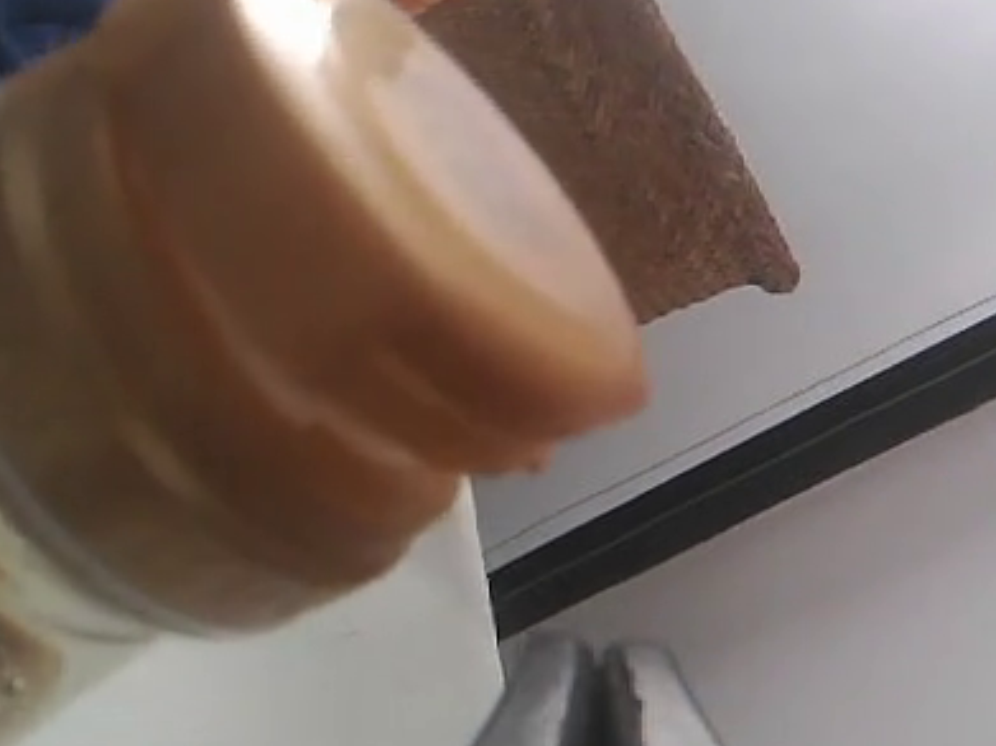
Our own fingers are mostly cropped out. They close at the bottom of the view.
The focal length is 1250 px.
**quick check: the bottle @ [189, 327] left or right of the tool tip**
Left

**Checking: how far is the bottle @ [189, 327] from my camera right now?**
Around 7.0 cm

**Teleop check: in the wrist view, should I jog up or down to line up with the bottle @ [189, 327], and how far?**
5.1 cm up

